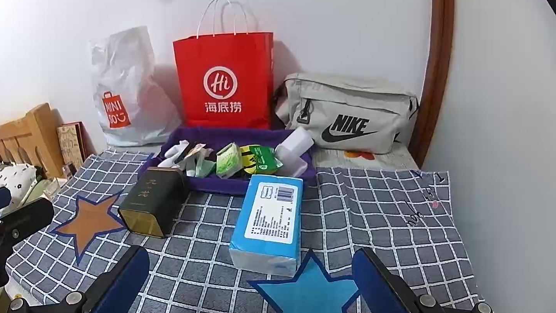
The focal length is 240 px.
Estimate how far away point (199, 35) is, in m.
0.579
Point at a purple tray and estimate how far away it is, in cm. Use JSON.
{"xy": [215, 138], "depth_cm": 61.0}
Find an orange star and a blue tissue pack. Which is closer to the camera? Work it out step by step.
Orange star: at (92, 220), depth ≈ 40.5 cm
Blue tissue pack: at (264, 245), depth ≈ 30.0 cm
Compare the depths: 30.0 < 40.5
Answer: blue tissue pack
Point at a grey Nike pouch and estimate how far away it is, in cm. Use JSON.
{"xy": [344, 112], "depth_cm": 52.3}
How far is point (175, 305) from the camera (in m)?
0.283
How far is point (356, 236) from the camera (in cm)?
35.3
